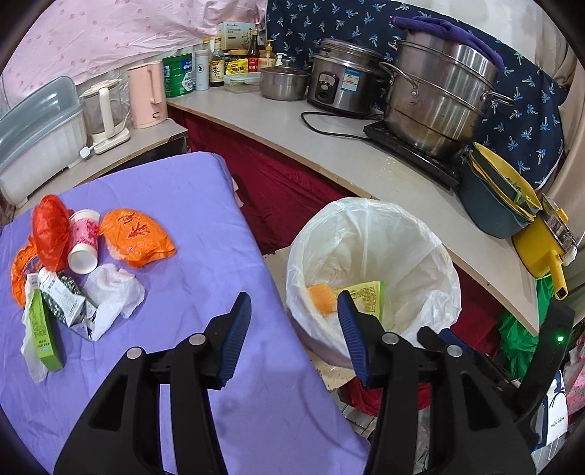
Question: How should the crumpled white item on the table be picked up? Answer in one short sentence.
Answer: Pinch a raised fold of it gently and lift straight up, so nothing beside it gets knocked over.

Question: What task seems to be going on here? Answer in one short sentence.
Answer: Rubbish seems to be getting cleared from the table into a bin.

Question: If you measured from the camera, how much farther would the spot at (322, 297) be than the spot at pixel (313, 232) in centimeters?
Answer: 6.8 cm

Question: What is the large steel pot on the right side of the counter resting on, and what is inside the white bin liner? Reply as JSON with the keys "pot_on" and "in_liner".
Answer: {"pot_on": "a black hob or flat base on the counter", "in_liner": ["an orange item", "a yellow-green pack"]}

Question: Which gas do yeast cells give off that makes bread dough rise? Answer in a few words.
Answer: Carbon dioxide

Question: Which object has the greater depth, the spot at pixel (139, 172) or the spot at pixel (187, 286)?
Answer: The spot at pixel (139, 172)

Question: What's the range from the camera to the purple tabletop at (189, 204) in centimeters?
Answer: 35.0 cm

